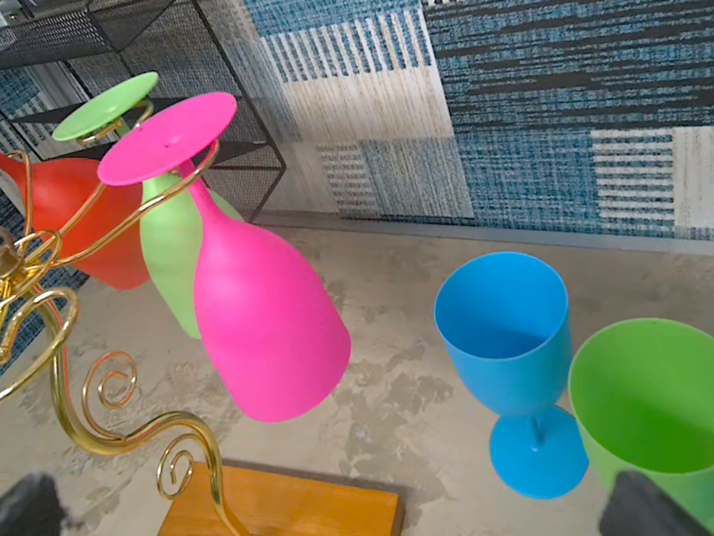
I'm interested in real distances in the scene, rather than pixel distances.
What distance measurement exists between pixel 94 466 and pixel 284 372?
0.41m

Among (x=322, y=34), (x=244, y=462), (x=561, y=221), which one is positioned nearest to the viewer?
(x=244, y=462)

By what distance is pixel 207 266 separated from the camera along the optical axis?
312mm

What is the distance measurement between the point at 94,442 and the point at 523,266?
0.936 ft

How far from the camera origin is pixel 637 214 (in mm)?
596

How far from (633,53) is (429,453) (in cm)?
36.9

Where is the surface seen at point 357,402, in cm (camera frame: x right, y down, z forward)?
(-0.2, 11.8, 56.8)

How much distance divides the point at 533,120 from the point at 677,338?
30.9 centimetres

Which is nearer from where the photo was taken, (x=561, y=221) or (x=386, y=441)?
(x=386, y=441)

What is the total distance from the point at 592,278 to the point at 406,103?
259mm

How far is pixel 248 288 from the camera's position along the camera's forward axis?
31.2 cm

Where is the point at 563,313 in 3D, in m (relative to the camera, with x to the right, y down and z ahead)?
(0.130, 0.024, 0.369)

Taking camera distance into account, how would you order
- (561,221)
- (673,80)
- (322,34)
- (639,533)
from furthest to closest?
(561,221) > (322,34) > (673,80) > (639,533)

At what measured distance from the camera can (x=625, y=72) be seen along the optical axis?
499 mm

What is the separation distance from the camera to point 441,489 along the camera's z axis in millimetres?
484

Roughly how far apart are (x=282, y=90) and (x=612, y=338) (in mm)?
499

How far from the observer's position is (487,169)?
638mm

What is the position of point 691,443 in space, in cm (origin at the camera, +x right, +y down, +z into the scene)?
(18.8, 9.0, 34.2)

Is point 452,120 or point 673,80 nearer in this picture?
point 673,80

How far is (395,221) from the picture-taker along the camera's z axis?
0.75 metres

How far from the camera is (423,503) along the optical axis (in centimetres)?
48.2

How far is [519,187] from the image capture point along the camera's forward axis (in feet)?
2.09
